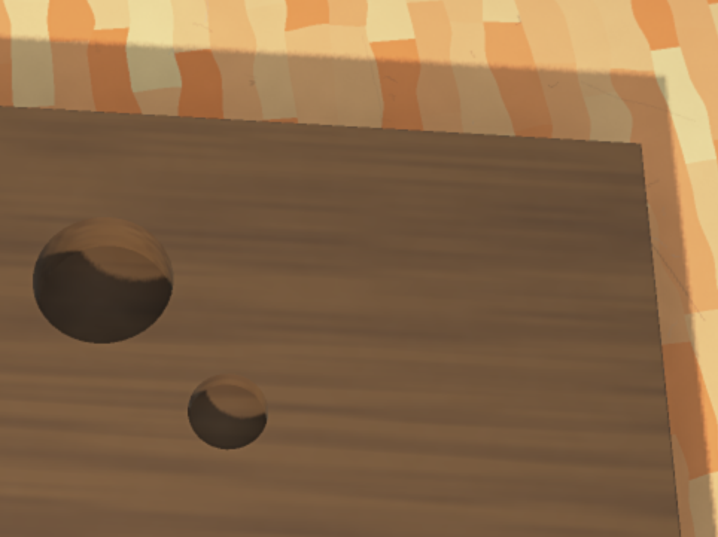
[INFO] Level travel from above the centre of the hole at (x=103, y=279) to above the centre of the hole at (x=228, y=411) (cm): 5 cm
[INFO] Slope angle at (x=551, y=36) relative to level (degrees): 0°
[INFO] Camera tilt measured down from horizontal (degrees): 63°
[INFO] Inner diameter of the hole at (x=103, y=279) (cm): 3 cm
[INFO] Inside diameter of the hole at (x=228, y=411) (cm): 2 cm
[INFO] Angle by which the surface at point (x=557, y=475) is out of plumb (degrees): 90°
